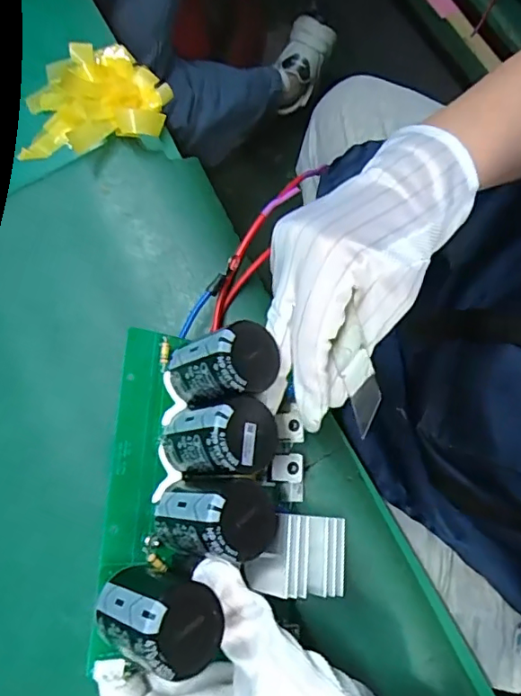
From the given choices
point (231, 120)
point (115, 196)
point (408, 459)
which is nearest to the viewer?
point (115, 196)

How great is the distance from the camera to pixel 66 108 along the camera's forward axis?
0.38 meters

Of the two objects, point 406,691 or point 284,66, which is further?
point 284,66

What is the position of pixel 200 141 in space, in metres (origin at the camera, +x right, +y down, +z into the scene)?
(-0.096, -0.332, 0.859)

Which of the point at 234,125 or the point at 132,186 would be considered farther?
the point at 234,125

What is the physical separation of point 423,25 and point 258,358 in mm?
1101

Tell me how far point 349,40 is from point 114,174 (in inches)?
41.91

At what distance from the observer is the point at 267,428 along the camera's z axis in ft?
0.80

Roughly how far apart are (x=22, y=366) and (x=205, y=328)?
4.68 inches

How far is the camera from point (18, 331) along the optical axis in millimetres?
343

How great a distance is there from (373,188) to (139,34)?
593 mm

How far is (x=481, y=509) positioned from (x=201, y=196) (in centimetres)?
29.8

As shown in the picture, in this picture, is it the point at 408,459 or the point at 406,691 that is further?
the point at 408,459

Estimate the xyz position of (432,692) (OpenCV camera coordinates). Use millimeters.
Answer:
(94, 187, 290)

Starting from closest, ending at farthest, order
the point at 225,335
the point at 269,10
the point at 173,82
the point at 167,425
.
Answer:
the point at 225,335 → the point at 167,425 → the point at 173,82 → the point at 269,10

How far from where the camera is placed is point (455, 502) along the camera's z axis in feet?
1.34

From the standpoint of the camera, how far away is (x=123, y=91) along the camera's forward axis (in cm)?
36.8

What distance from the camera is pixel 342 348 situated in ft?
0.85

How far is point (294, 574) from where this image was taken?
0.24 m

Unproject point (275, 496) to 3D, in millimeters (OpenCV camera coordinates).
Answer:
(8, 85, 304)

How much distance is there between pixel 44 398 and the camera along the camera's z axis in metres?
0.33

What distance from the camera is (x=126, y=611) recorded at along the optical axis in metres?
0.21

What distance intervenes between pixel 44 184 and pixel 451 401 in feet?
1.12
